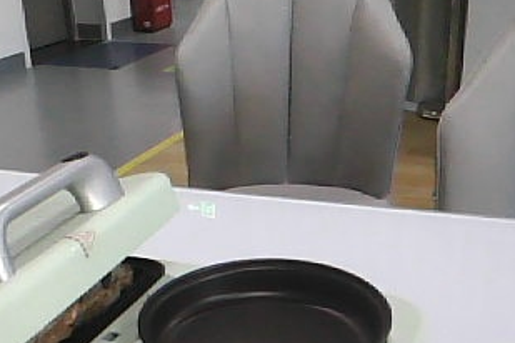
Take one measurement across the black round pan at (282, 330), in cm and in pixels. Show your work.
Real size ≈ 15.5 cm
Edge pixels: (140, 332), (387, 332)
Size in the image = 387 − 140 = 247 px
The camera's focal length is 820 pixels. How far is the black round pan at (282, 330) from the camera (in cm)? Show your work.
Depth = focal length × real size / size in the image = 820 × 15.5 / 247 = 51.5 cm
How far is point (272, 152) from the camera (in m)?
1.824
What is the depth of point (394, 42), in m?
1.621
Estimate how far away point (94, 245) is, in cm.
51.1
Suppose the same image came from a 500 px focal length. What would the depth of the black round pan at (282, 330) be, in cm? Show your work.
Depth = focal length × real size / size in the image = 500 × 15.5 / 247 = 31.4 cm
